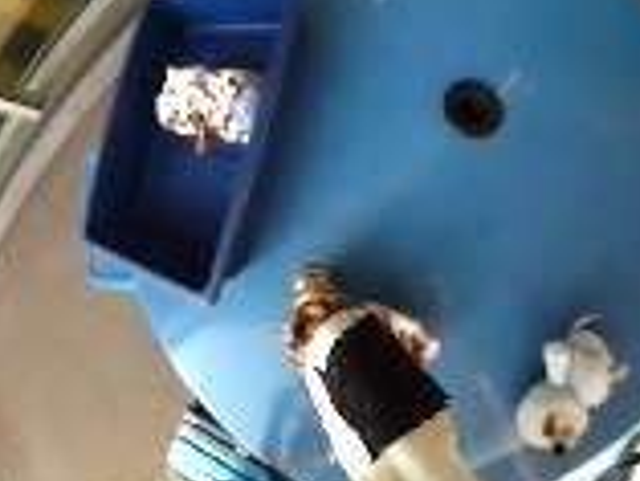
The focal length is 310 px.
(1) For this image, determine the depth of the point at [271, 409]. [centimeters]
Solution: 39.3
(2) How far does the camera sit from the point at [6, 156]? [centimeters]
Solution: 125.6
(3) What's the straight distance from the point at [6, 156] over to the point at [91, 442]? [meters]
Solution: 1.979
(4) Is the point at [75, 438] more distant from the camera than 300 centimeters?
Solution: No
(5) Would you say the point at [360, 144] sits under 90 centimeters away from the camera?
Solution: Yes
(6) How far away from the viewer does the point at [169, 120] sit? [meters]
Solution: 0.358
